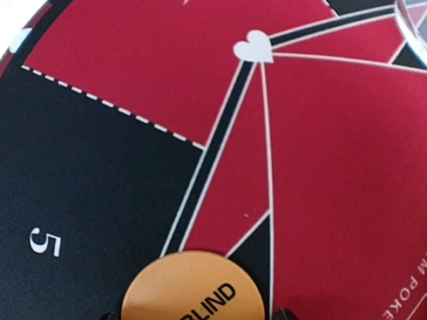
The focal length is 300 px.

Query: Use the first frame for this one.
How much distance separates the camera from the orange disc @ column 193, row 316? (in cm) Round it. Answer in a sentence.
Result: From where the picture was taken, the orange disc @ column 193, row 316 is about 9 cm away.
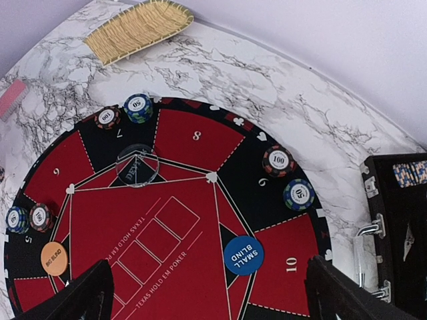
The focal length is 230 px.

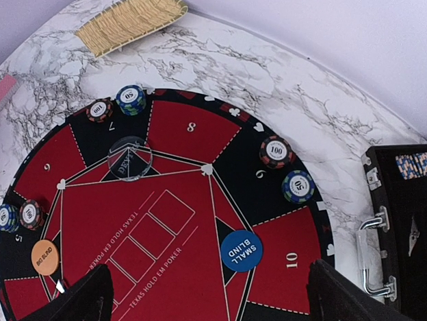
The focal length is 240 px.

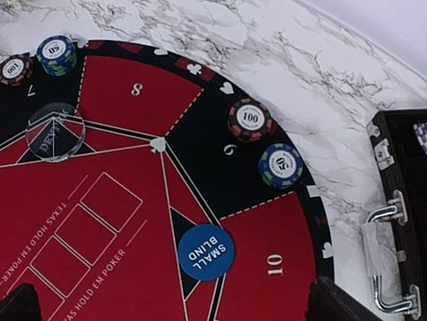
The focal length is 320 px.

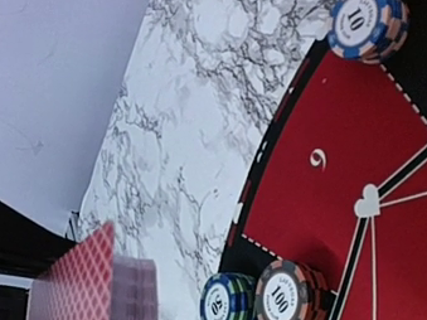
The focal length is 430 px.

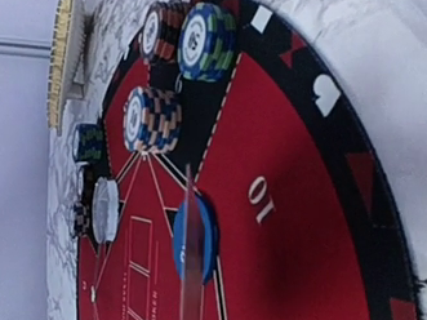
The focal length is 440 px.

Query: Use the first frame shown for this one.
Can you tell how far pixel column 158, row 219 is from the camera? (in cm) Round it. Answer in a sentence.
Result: Measured from the camera, pixel column 158, row 219 is 10 cm away.
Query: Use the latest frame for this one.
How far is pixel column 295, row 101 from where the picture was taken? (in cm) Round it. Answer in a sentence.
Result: The range from the camera to pixel column 295, row 101 is 17 cm.
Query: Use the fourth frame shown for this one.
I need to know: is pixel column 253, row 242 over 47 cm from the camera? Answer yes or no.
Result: No.
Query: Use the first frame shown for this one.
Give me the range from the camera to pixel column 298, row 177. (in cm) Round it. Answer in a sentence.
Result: In camera coordinates, pixel column 298, row 177 has a depth of 10 cm.
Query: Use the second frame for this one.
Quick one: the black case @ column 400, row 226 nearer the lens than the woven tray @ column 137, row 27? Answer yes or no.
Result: Yes.
